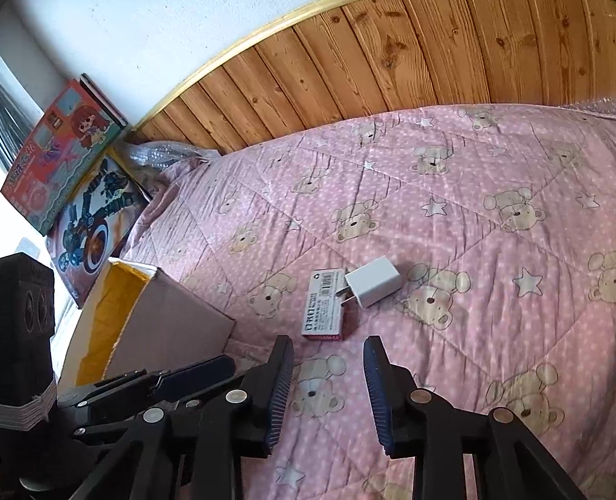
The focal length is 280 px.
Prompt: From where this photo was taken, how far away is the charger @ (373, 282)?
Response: 231 mm

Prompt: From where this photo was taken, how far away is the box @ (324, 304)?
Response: 249 mm

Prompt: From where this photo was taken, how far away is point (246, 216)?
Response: 436 mm

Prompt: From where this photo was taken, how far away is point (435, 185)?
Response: 286 mm

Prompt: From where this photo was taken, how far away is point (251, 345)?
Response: 281 mm

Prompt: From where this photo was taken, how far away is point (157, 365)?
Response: 224 mm

